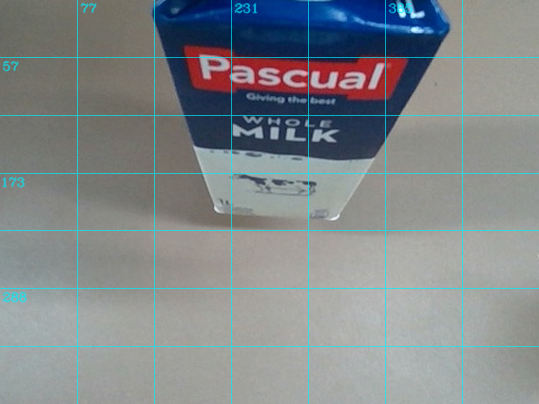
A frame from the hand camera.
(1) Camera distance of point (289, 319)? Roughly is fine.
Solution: 0.36 m
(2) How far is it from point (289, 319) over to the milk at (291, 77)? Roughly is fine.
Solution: 0.26 m
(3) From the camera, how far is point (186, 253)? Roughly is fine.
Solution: 0.37 m
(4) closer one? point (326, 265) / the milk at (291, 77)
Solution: The milk at (291, 77)
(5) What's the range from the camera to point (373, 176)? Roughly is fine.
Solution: 0.39 m
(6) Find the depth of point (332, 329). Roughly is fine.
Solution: 0.36 m
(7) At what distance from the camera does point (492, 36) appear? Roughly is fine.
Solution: 0.42 m
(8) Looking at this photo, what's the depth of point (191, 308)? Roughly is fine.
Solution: 0.36 m
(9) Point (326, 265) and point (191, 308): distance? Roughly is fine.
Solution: 0.11 m
